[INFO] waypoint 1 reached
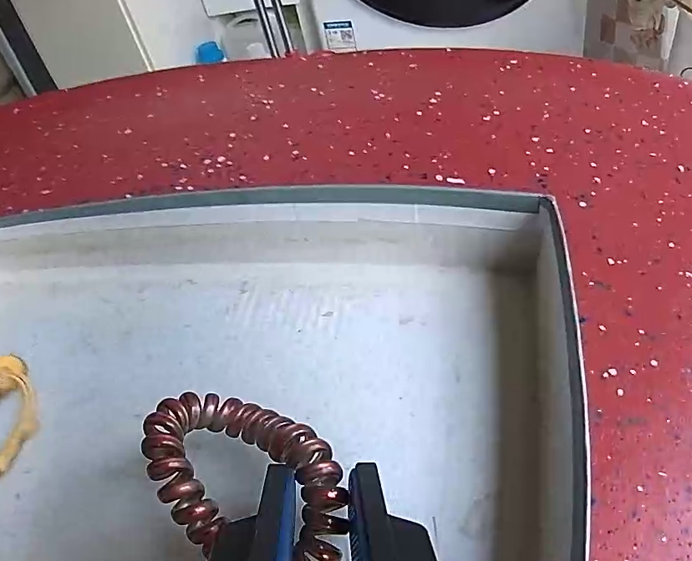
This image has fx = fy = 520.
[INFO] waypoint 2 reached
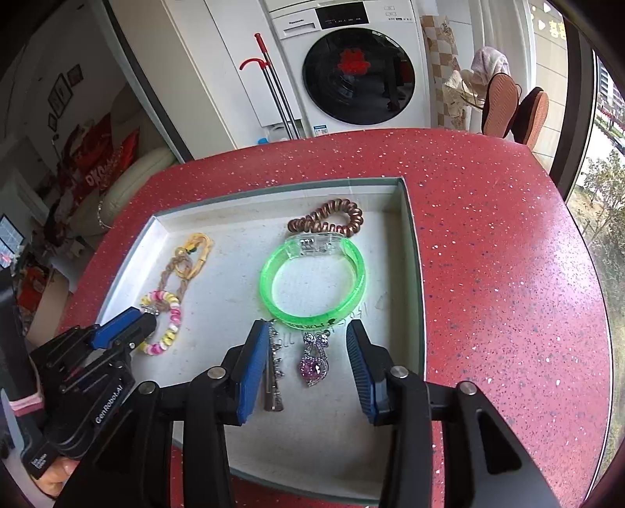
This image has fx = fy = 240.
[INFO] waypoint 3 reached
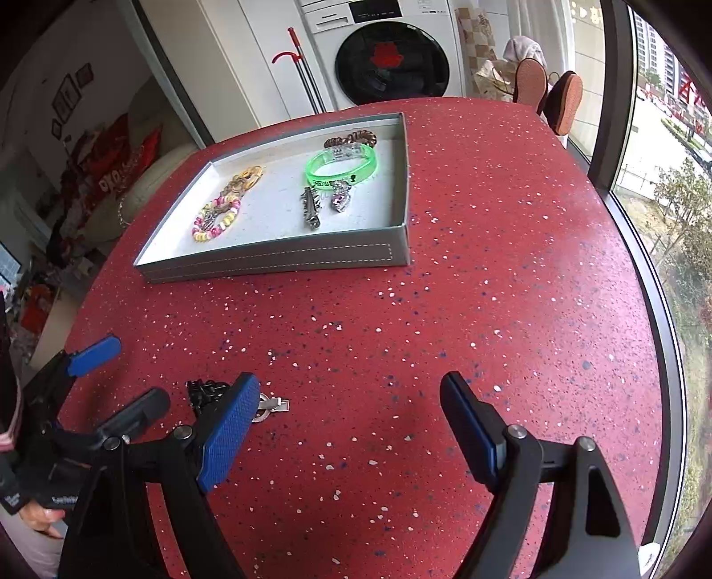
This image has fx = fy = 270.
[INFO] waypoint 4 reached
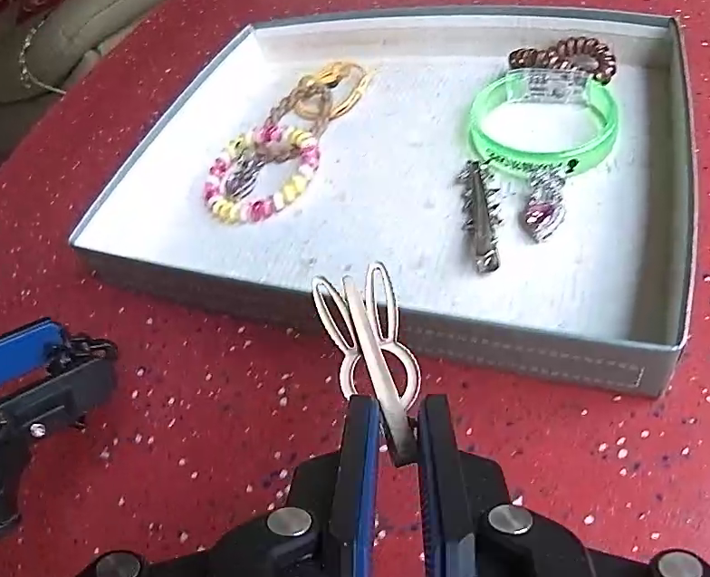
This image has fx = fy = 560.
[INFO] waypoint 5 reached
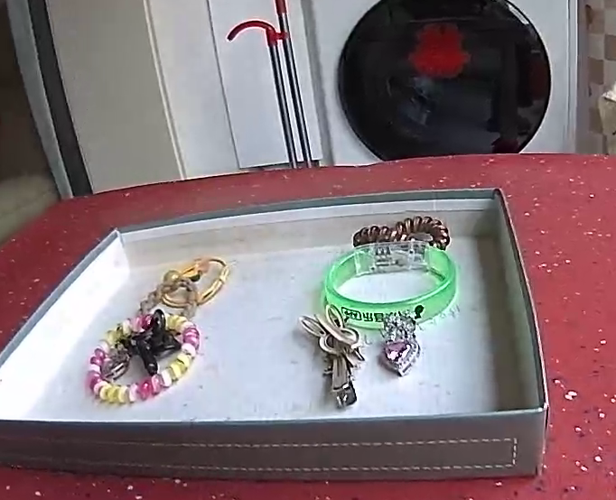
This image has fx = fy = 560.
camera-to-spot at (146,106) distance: 1.15 meters.
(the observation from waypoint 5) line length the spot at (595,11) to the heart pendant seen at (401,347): 1.23 meters.
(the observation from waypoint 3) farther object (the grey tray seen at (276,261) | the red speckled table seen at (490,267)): The grey tray.
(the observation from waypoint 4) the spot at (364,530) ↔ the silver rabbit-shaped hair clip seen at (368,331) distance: 0.07 meters.
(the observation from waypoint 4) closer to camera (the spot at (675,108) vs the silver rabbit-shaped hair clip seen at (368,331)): The silver rabbit-shaped hair clip seen at (368,331).
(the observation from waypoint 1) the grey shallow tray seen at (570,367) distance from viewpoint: 0.12 meters.
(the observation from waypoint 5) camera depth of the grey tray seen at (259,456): 0.21 meters.
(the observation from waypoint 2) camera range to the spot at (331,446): 0.11 meters.
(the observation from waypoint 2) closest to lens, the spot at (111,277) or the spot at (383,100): The spot at (111,277).
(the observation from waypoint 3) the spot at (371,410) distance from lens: 0.14 meters.
